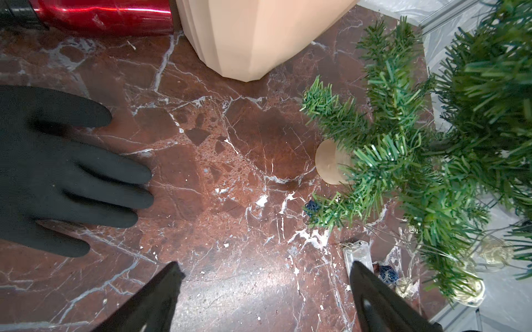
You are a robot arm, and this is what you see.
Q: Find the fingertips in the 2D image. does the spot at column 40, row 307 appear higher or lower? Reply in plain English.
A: In the 2D image, the spot at column 40, row 307 appears lower than the fingertips.
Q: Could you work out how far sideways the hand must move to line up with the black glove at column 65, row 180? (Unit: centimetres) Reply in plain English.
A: The TCP must translate sideways to align with the black glove at column 65, row 180, by 19 centimetres left.
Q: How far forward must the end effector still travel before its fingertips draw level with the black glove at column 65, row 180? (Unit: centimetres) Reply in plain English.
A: The fingertips would draw level with the black glove at column 65, row 180 after a forward move of 9 centimetres.
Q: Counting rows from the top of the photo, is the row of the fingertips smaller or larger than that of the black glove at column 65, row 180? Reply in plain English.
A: The row number is larger for the fingertips.
